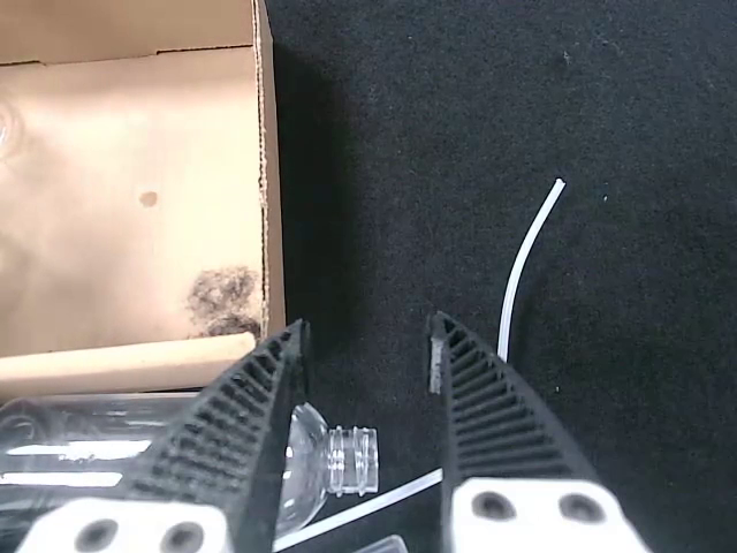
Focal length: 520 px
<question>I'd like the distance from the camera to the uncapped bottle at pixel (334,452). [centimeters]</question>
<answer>I'd say 15.3 cm.</answer>
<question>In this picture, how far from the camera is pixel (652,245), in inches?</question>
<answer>Maybe 7.8 in.</answer>
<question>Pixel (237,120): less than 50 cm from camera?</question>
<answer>yep</answer>
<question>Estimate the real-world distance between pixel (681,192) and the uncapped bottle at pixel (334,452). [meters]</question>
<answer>I'd say 0.164 m.</answer>
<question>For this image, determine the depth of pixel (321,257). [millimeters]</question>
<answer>It's about 199 mm away.</answer>
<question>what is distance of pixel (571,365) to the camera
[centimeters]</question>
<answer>About 18.4 cm.</answer>
